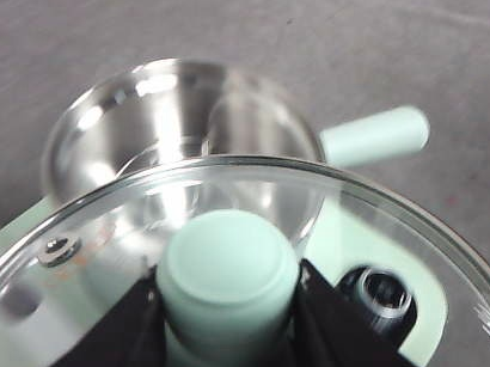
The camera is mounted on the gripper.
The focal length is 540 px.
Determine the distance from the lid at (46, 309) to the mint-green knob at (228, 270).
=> Approx. 0.089 meters
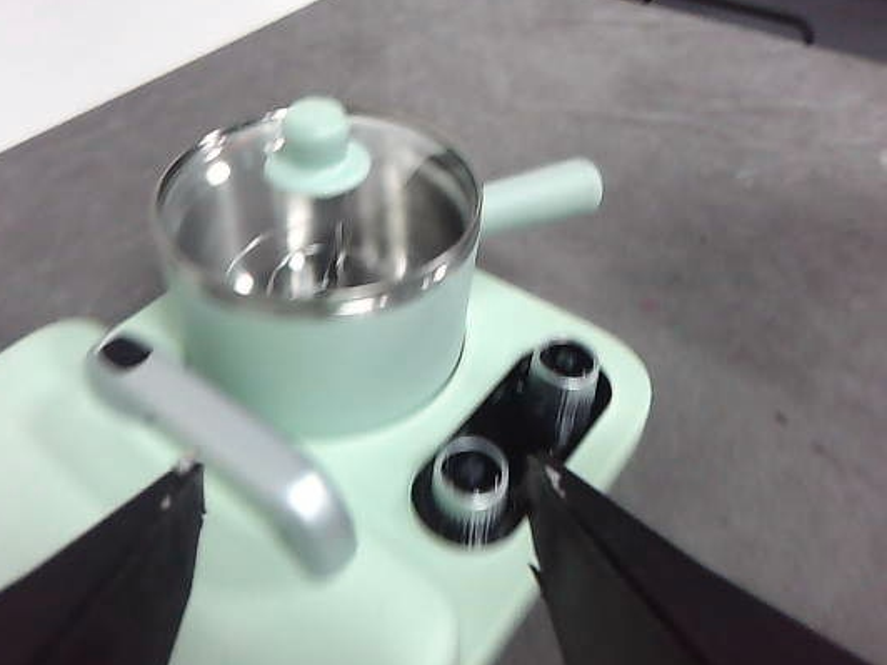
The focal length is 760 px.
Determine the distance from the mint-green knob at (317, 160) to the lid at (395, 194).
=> Approx. 0.090 meters
